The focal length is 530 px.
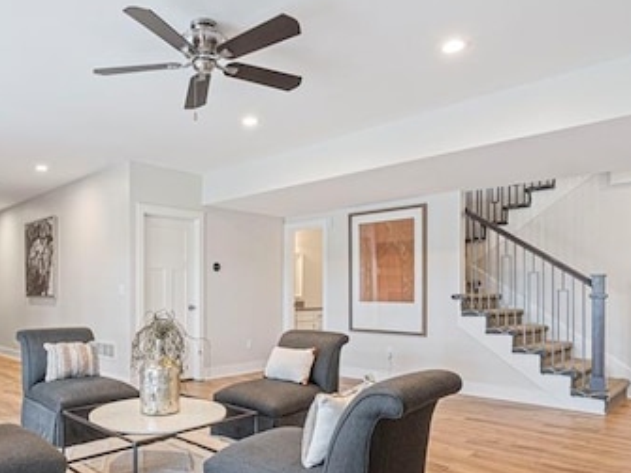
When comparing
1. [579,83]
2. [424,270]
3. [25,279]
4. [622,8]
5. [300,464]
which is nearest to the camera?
[300,464]

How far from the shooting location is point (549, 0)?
121 inches

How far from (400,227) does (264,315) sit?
229 cm

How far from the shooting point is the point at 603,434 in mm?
4540

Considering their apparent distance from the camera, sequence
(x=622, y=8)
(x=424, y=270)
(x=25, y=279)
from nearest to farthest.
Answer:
(x=622, y=8), (x=424, y=270), (x=25, y=279)

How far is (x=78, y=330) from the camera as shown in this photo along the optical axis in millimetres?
4209

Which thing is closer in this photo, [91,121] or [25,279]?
[91,121]

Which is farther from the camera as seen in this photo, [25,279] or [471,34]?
[25,279]

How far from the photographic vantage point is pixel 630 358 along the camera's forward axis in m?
6.12

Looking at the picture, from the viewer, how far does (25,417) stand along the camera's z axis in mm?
3764

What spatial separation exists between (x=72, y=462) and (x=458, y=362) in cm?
441

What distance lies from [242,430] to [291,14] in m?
2.80

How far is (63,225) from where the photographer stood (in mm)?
7145

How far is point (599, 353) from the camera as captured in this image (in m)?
5.46

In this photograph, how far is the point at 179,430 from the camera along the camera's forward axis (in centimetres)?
276

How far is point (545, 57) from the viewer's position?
12.4ft

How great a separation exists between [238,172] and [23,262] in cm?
447

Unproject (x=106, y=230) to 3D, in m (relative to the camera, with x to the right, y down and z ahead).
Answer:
(-2.59, -0.07, 6.26)

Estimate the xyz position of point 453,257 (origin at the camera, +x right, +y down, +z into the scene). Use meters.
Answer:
(1.52, 0.27, 6.35)

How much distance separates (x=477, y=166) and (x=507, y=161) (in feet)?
0.84

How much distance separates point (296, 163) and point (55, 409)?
3.44 m

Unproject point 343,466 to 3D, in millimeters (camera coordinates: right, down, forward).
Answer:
(102, 880, 1982)

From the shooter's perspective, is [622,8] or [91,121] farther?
[91,121]
